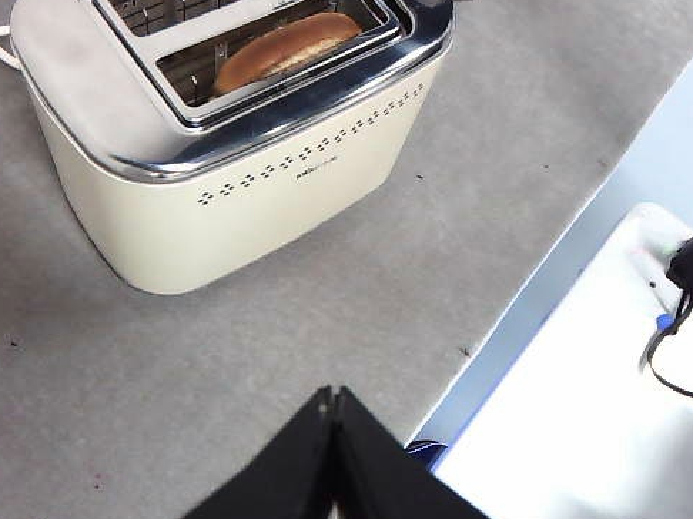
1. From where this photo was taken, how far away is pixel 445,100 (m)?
0.623
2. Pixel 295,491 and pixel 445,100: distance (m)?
0.574
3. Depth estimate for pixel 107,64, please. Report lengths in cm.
34.0
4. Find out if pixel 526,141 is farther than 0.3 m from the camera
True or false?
True
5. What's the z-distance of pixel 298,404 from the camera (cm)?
46.9
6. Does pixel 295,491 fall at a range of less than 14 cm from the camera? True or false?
True
